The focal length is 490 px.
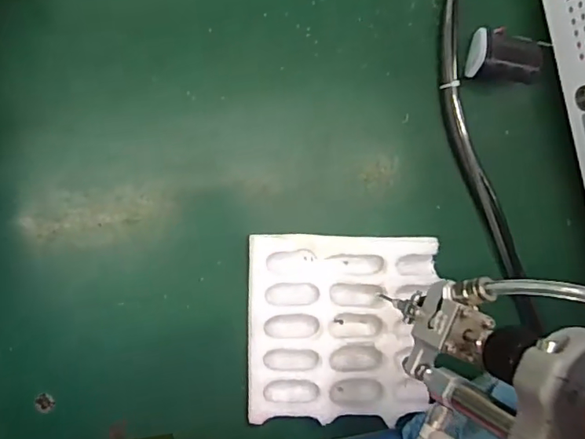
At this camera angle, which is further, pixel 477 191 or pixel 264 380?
pixel 477 191

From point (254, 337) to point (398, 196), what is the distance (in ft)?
0.483

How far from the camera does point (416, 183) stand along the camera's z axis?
0.380 m

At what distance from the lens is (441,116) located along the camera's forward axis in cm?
38.0

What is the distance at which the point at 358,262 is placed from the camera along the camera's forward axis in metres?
0.365

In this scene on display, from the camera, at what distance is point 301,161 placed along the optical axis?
36.0 cm

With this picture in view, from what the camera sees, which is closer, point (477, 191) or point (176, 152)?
point (176, 152)

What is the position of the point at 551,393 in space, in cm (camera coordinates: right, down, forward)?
(8.4, 5.7, 17.6)

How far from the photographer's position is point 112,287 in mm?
340

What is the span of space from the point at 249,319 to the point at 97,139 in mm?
167

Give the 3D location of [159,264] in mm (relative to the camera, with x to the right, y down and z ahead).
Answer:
(-96, 32, 342)

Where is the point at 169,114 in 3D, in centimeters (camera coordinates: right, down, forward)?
(-8.8, -7.5, 34.2)

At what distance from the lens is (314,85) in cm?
36.2

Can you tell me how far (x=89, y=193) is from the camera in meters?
0.332

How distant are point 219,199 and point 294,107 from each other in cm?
8.6

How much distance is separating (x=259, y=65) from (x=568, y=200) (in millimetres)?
248

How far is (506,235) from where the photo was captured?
37.8 centimetres

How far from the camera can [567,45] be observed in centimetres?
36.8

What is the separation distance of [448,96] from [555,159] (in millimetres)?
94

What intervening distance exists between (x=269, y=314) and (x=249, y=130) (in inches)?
5.15

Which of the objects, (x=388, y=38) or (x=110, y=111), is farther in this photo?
(x=388, y=38)
